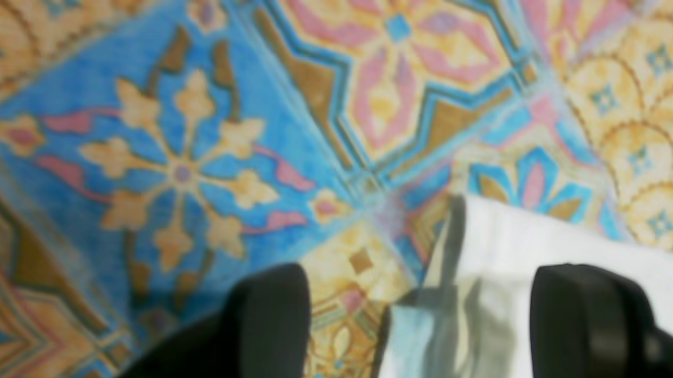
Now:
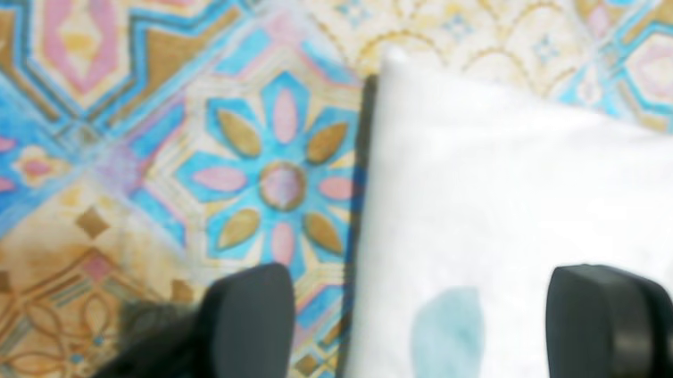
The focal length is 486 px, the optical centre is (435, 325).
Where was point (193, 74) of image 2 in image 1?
[463, 141]
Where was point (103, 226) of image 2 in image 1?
[368, 265]
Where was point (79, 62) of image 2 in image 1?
[379, 123]
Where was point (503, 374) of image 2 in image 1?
out of view
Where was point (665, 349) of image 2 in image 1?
on the gripper
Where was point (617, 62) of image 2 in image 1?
out of view
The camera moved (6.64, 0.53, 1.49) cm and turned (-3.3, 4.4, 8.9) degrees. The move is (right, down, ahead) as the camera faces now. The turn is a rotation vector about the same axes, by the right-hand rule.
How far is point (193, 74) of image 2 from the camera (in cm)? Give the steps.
In image 1: (463, 141)
Lens distortion: small
Without the rotation = (463, 141) rotated by (3.3, -4.4, -8.9) degrees = (394, 109)
Parallax in x = 394 - 193 = 201 px
Pixels from centre = 394 - 435 = -41 px
Depth = (focal length * move right - pixels from centre * move ahead) / parallax = (486 * 6.64 - (-41) * 1.49) / 201 = (3227.04 - (-61.09)) / 201 = 3288.13 / 201 = 16.4 cm
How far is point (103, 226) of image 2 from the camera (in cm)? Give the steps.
In image 1: (368, 265)
Lens distortion: small
Without the rotation = (368, 265) rotated by (3.3, -4.4, -8.9) degrees = (318, 250)
Parallax in x = 318 - 103 = 215 px
Pixels from centre = 318 - 435 = -117 px
Depth = (focal length * move right - pixels from centre * move ahead) / parallax = (486 * 6.64 - (-117) * 1.49) / 215 = (3227.04 - (-174.33)) / 215 = 3401.37 / 215 = 15.8 cm
